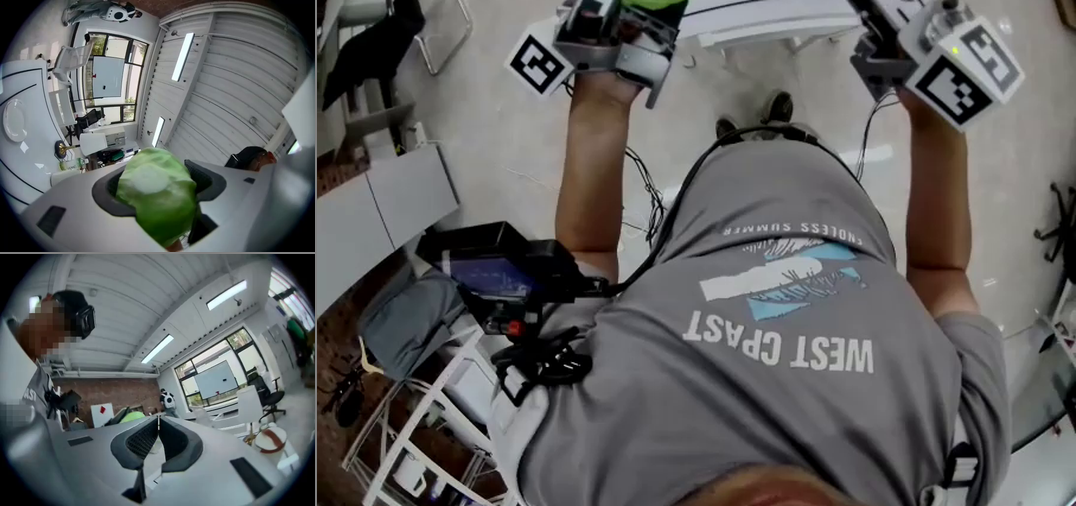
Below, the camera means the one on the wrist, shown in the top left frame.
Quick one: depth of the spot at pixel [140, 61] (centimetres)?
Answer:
223.6 cm.
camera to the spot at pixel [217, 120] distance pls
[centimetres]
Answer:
117.3 cm.
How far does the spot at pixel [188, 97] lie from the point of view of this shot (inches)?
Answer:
59.3 in.
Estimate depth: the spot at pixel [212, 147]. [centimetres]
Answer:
129.9 cm.
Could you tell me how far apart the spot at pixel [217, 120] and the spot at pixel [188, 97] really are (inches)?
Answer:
30.3 in.
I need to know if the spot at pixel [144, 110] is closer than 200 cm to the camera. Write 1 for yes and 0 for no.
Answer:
0
